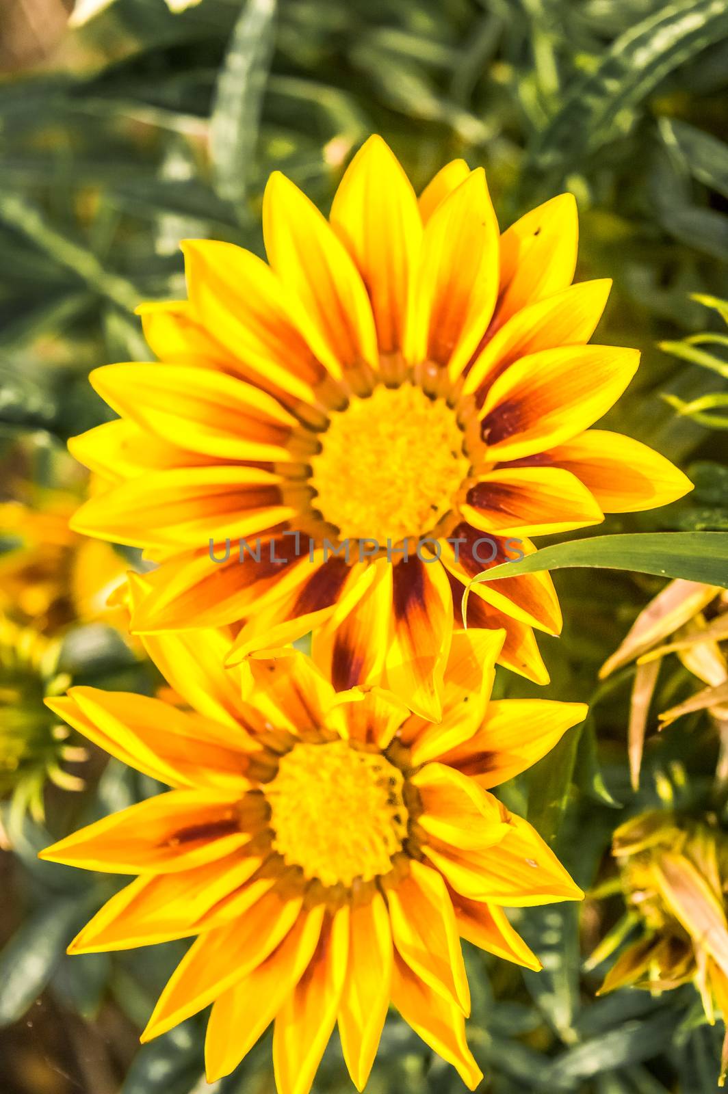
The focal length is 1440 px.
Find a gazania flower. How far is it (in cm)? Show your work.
Location: (370, 426)
Endpoints: (151, 557), (607, 290)
Apparent span = sqrt((607 - 151)**2 + (557 - 290)**2) = 528 px
Actual span ~ 6.7 cm
Depth = focal length * actual span / apparent span = 1440 * 6.7 / 528 = 18.3 cm
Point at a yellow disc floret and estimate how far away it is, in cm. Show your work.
Location: (388, 466)
Endpoints: (336, 528), (443, 401)
Apparent span = sqrt((443 - 336)**2 + (528 - 401)**2) = 166 px
Actual span ~ 2.2 cm
Depth = focal length * actual span / apparent span = 1440 * 2.2 / 166 = 19.1 cm
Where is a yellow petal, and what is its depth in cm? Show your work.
Location: (381, 233)
Endpoints: (370, 137), (394, 349)
Apparent span = sqrt((394 - 370)**2 + (349 - 137)**2) = 213 px
Actual span ~ 2.7 cm
Depth = focal length * actual span / apparent span = 1440 * 2.7 / 213 = 18.3 cm
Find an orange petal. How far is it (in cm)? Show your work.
Location: (185, 507)
Endpoints: (71, 519), (295, 509)
Apparent span = sqrt((295 - 71)**2 + (519 - 509)**2) = 224 px
Actual span ~ 2.9 cm
Depth = focal length * actual span / apparent span = 1440 * 2.9 / 224 = 18.6 cm
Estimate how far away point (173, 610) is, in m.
0.182
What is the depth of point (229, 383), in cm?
18.5
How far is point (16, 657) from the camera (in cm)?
23.7
